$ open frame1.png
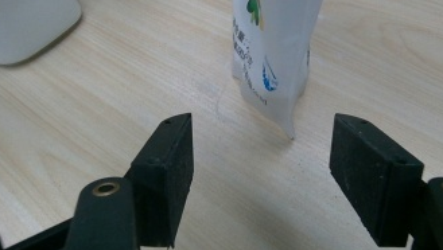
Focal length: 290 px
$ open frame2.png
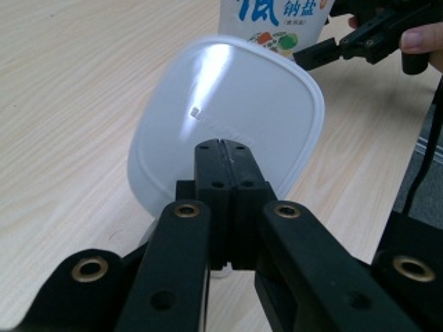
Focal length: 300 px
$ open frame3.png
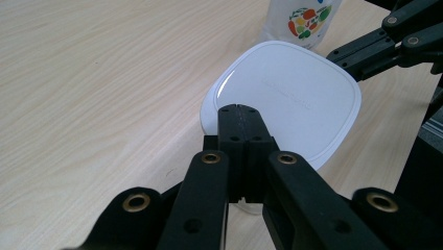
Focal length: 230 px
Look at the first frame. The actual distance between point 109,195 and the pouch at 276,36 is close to 7.2 cm.
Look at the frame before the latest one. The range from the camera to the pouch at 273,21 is 27.0 cm.
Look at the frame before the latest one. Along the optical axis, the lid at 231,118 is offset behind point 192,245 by 8.0 cm.
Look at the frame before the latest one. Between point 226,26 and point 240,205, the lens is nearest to point 240,205.
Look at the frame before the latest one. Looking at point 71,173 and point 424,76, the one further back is point 424,76.
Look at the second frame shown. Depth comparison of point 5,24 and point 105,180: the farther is point 5,24.
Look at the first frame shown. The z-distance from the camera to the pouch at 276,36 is 10.0 cm.
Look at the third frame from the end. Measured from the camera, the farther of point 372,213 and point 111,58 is point 111,58.
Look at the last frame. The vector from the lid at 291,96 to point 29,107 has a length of 28.2 cm.
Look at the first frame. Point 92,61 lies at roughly 19.5 cm from the camera.
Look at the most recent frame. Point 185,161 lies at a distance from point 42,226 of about 12.9 cm.
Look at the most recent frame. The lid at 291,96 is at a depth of 12.1 cm.
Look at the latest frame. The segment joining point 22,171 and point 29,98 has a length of 9.3 cm.
